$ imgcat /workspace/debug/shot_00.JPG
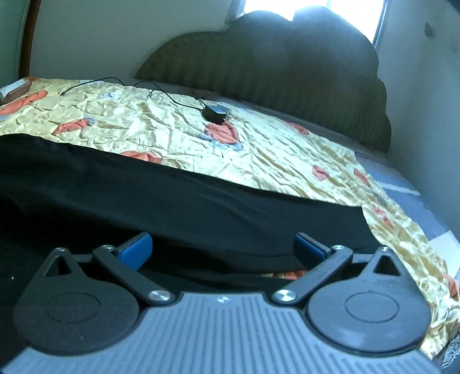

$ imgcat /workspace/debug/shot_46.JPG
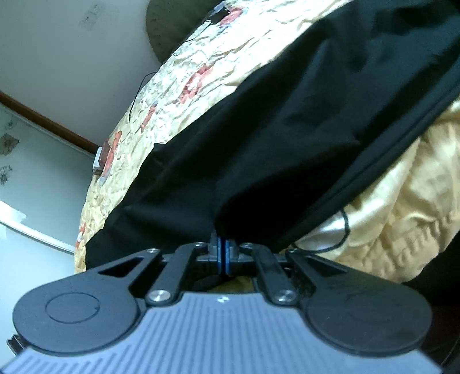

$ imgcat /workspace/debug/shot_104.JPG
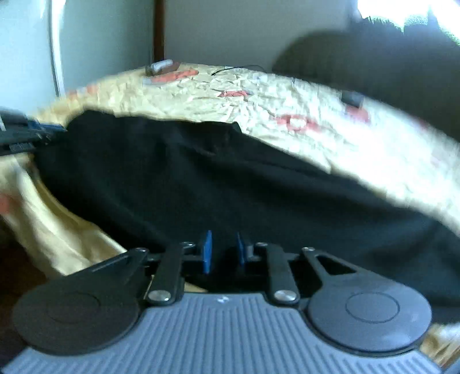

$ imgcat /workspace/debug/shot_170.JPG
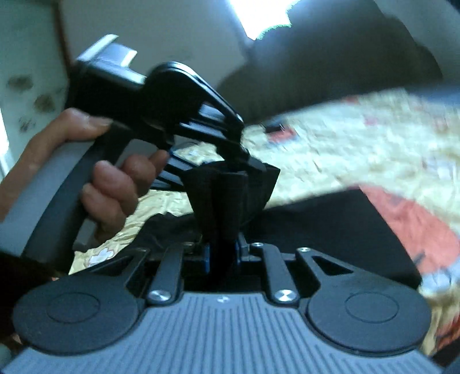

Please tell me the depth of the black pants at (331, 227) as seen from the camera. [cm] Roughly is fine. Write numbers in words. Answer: nineteen centimetres
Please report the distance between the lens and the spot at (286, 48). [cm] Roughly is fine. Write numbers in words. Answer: one hundred two centimetres
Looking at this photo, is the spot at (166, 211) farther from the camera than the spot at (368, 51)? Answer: no
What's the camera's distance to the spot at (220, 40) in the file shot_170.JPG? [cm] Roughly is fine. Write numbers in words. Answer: one hundred seven centimetres
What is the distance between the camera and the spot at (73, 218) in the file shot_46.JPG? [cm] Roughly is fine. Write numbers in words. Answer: ninety-five centimetres
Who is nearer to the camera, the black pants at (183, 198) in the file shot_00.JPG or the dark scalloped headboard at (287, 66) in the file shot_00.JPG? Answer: the black pants
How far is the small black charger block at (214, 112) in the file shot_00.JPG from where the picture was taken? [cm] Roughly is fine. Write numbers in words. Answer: fifty-nine centimetres
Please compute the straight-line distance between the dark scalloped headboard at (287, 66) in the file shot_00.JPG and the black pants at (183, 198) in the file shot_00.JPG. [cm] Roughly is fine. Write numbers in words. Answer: one hundred ten centimetres
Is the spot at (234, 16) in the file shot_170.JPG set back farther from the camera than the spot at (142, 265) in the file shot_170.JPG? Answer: yes
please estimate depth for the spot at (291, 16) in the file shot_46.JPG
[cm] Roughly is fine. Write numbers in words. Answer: twenty-two centimetres
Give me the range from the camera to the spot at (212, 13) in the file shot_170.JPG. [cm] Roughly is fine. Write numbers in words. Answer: one hundred centimetres
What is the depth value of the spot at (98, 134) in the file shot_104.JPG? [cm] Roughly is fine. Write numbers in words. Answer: twenty-six centimetres
